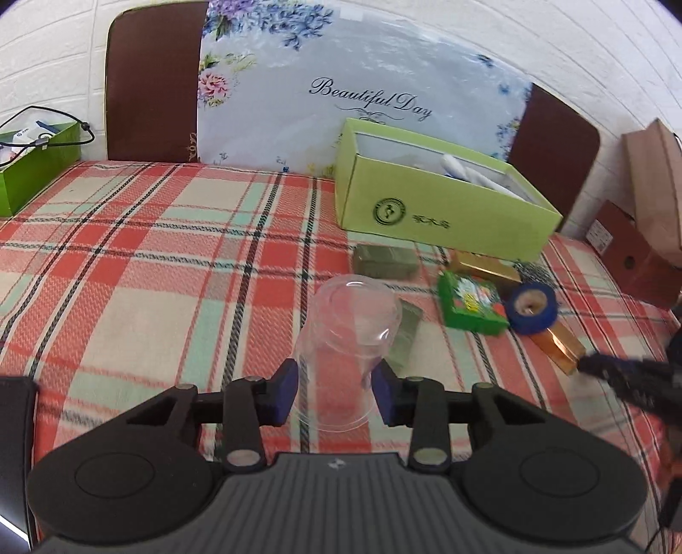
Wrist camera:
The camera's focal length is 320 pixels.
Is the surface at (x=473, y=283) less than 15 inches from the camera?
=> Yes
How far into the scene is the surface at (x=397, y=135), counting from the camera?
=> 16.2 inches
The surface at (x=147, y=338) or the surface at (x=484, y=328): which one is nearer the camera?
=> The surface at (x=147, y=338)
Next, the distance between the surface at (x=473, y=283) and the surface at (x=75, y=228).
=> 16.9 inches
From the viewpoint of this shot, is the surface at (x=75, y=228) under 17 inches away?
=> Yes
Tell which is farther away: the surface at (x=507, y=300) or the surface at (x=189, y=359).
=> The surface at (x=507, y=300)
